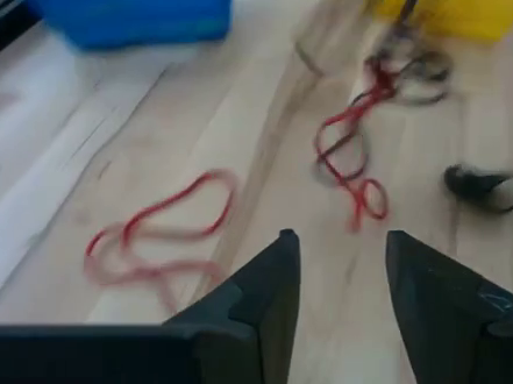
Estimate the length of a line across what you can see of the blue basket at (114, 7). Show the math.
Actual span ≈ 13.5 cm
Edge pixels: (33, 8), (230, 8)
Span in pixels = 230 - 33 = 197 px
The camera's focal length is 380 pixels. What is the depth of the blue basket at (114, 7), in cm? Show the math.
Distance = focal length * actual span / span in pixels = 380 * 13.5 / 197 = 26.0 cm
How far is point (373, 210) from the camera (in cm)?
23.1
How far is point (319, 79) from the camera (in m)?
0.296
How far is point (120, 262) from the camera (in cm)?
20.2
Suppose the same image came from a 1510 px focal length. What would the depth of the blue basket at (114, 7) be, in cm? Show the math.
Distance = focal length * actual span / span in pixels = 1510 * 13.5 / 197 = 103.5 cm
